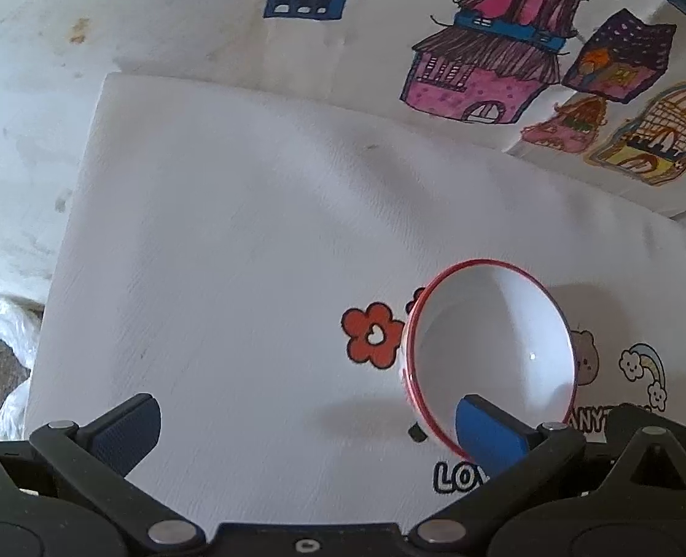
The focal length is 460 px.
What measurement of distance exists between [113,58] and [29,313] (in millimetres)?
611

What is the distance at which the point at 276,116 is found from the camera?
0.773ft

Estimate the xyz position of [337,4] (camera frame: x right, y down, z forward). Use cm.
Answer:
(0.0, -12.9, 18.9)

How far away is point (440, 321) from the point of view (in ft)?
0.66

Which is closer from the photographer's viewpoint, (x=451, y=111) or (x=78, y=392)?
(x=78, y=392)

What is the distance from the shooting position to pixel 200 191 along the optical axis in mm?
209

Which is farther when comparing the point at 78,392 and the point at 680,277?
the point at 680,277

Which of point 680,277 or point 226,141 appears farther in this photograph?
point 680,277

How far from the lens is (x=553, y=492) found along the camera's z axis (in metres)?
0.08

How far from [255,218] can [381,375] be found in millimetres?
93

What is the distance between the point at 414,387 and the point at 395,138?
0.486ft

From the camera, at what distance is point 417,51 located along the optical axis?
0.21m

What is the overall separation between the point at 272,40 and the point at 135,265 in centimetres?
13.0

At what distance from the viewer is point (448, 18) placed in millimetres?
191

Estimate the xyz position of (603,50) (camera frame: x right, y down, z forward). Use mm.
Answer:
(136, -117, 188)

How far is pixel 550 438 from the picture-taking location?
9.2 cm

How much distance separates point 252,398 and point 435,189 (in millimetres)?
148

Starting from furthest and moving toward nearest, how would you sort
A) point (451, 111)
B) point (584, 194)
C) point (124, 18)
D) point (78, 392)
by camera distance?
point (584, 194) > point (451, 111) > point (124, 18) > point (78, 392)

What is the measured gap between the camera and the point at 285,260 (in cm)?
21.0

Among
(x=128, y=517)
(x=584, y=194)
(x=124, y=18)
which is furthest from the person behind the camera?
(x=584, y=194)

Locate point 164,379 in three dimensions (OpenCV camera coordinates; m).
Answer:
(-0.074, 0.042, 0.177)

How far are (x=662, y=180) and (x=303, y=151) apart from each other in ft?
0.87

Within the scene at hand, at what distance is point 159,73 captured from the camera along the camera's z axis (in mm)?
225
